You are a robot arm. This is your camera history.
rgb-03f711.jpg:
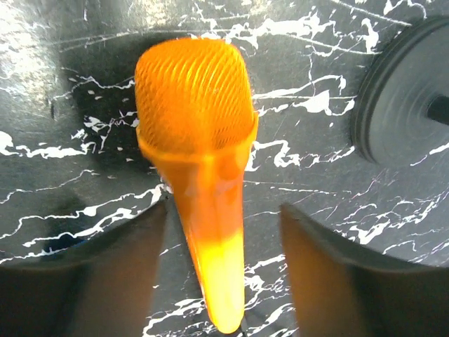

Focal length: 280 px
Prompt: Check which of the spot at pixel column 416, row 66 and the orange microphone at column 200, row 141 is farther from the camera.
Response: The spot at pixel column 416, row 66 is the more distant one.

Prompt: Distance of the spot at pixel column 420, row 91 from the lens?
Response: Estimated at 0.18m.

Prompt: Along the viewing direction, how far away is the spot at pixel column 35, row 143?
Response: The camera is 0.13m from the spot at pixel column 35, row 143.

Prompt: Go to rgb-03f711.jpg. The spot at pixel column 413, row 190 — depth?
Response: The camera is 0.28m from the spot at pixel column 413, row 190.

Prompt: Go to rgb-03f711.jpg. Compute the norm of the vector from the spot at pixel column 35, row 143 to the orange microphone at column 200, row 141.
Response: ~0.08m

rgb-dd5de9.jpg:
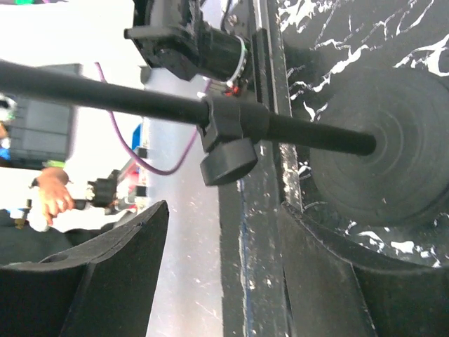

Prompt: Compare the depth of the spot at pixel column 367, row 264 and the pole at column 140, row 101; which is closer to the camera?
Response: The closer one is the spot at pixel column 367, row 264.

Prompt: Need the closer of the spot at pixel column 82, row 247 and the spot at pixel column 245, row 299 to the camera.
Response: It looks like the spot at pixel column 82, row 247 is nearer.

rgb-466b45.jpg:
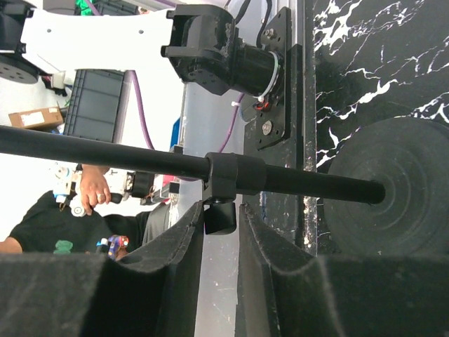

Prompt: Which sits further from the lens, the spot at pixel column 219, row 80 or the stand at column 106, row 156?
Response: Looks like the spot at pixel column 219, row 80.

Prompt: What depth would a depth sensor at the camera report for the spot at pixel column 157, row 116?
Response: Close to 2.43m.

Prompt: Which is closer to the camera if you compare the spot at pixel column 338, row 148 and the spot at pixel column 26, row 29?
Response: The spot at pixel column 338, row 148 is in front.

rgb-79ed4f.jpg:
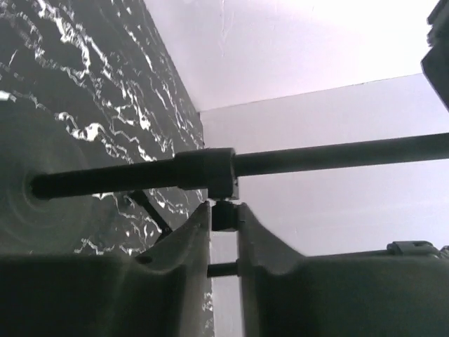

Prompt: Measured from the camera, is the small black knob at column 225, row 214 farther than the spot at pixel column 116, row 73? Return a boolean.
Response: False

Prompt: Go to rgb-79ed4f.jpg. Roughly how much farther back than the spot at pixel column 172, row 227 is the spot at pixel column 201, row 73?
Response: The spot at pixel column 201, row 73 is 0.27m farther back.

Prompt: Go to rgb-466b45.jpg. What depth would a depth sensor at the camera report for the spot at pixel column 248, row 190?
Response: About 0.15m.

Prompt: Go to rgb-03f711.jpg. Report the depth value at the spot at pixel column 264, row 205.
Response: The depth is 0.21m.

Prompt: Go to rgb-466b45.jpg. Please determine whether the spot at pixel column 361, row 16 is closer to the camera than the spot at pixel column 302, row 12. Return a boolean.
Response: True

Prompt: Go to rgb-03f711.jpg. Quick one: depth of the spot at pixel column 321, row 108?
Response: Somewhere near 0.18m.

